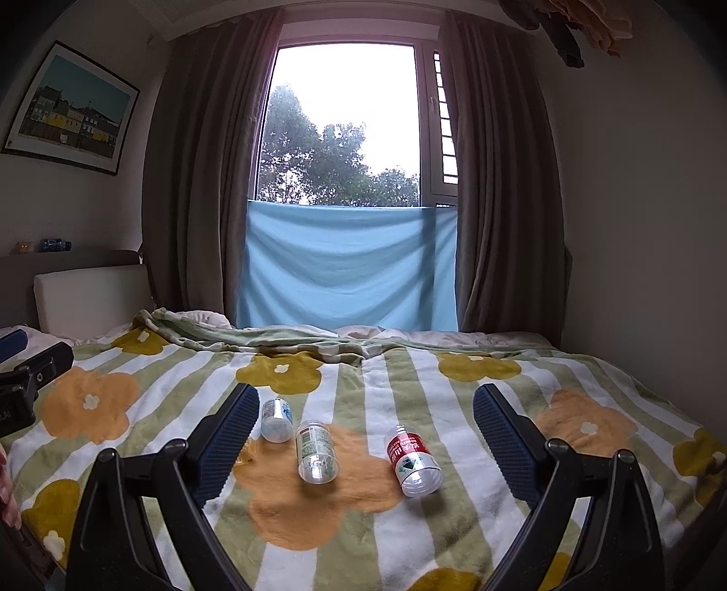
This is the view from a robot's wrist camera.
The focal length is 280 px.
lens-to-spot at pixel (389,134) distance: 1244 mm
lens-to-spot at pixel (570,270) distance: 1064 mm
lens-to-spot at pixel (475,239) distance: 1146 mm
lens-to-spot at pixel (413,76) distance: 1165 mm
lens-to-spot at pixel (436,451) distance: 448 mm
